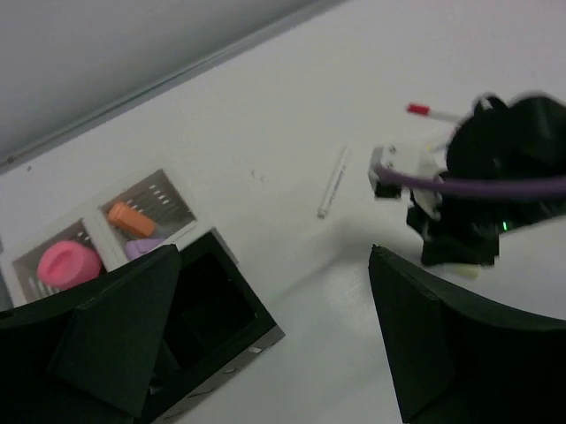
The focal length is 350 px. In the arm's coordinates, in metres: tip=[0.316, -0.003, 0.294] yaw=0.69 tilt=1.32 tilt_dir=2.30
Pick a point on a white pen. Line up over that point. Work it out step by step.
White pen: pixel (332, 182)
Where the gripper would land: (316, 331)
Offset right in the image: about 0.032 m
Offset up in the image: about 0.195 m
Image right, in the arm's axes = (cos(yaw), sin(yaw)) = (cos(0.69), sin(0.69)) = (0.771, 0.637)
Image up, in the arm's axes = (-sin(yaw), cos(yaw)) = (-0.637, 0.771)
Move = offset right * image right + offset up * image up = 0.032 * (0.771, 0.637) + 0.195 * (-0.637, 0.771) = (-0.100, 0.171) m
Goal = tip + move = (0.316, -0.003) + (-0.100, 0.171) = (0.216, 0.168) m
Distance to move = sqrt((-0.100)^2 + 0.171^2) = 0.198 m
Lined up to begin with (within 0.02 m)? 0.198 >= 0.02, so no
